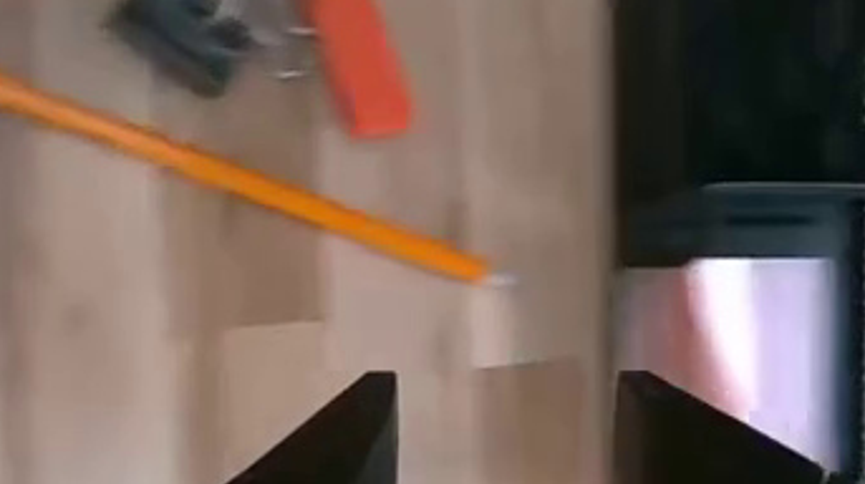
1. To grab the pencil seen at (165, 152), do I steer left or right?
Left.
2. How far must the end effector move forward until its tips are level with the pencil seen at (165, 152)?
Around 12.0 centimetres.
